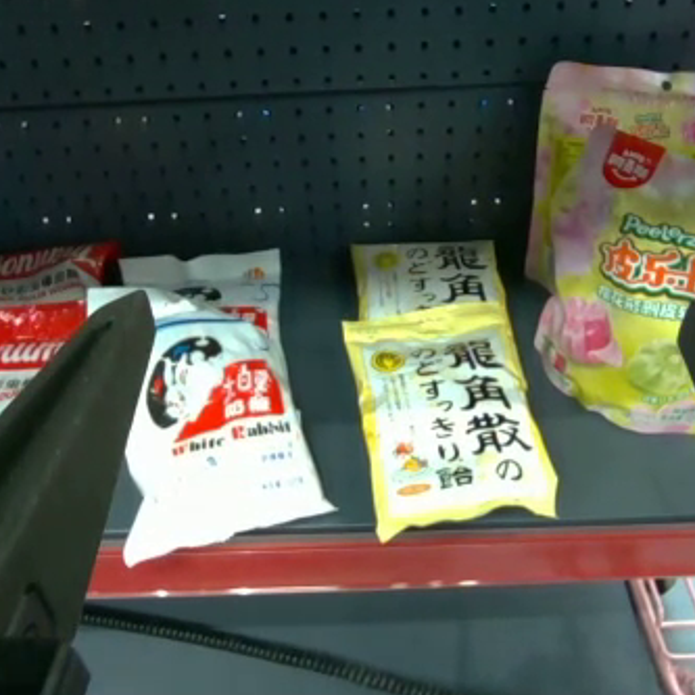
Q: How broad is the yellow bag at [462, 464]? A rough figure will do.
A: 4in
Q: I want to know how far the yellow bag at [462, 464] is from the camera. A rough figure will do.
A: 16in
